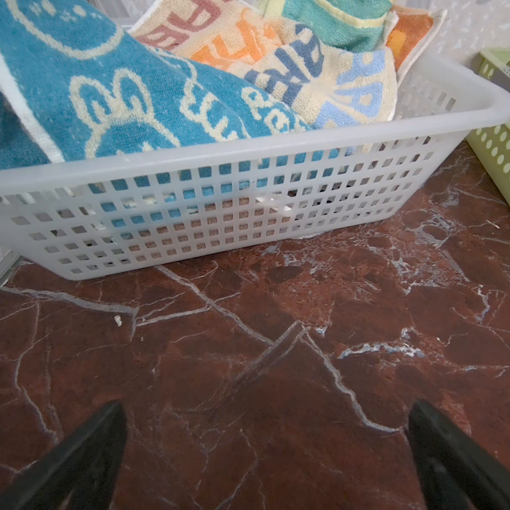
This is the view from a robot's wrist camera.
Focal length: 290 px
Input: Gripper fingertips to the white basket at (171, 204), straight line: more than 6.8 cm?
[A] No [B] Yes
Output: [B]
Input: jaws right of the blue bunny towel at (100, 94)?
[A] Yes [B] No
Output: [A]
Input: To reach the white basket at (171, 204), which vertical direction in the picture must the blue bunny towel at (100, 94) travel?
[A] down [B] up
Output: [A]
